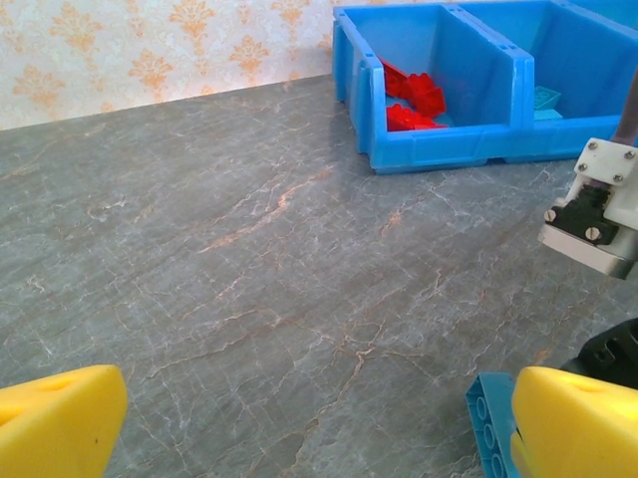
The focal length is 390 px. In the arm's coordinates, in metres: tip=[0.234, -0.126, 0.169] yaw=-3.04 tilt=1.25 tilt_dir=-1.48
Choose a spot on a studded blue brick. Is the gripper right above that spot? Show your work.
Studded blue brick: pixel (488, 397)
Where the gripper would land: below the image
Offset right in the image ≈ 0.100 m
Offset up in the image ≈ 0.055 m
Image right, in the arm's axes = (cos(yaw), sin(yaw)) = (cos(-3.04), sin(-3.04)) = (-0.995, -0.101)
Image up, in the arm's axes = (-sin(yaw), cos(yaw)) = (0.101, -0.995)
Move = offset right × image right + offset up × image up = 0.100 × (-0.995, -0.101) + 0.055 × (0.101, -0.995) = (-0.094, -0.065) m
Goal = tip + move = (0.234, -0.126) + (-0.094, -0.065) = (0.140, -0.191) m
Length of the move = √((-0.094)² + (-0.065)²) = 0.114 m
Lined up (within 0.02 m)? 0.114 ≥ 0.02, so no
